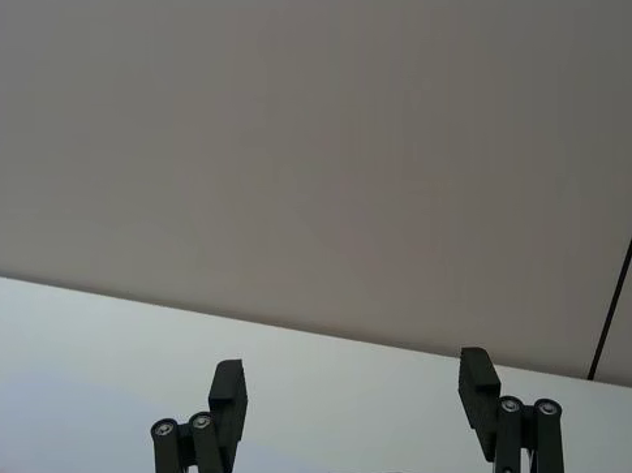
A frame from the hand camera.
camera range to the spot at pixel (378, 308): 0.457m
camera range to the spot at pixel (216, 261): 0.483m
the spot at pixel (316, 211) depth estimate: 0.432m
the spot at pixel (610, 145) distance from viewpoint: 0.344m
depth of the spot at pixel (170, 168): 0.453m
lens-to-spot at pixel (265, 37) distance: 0.379m
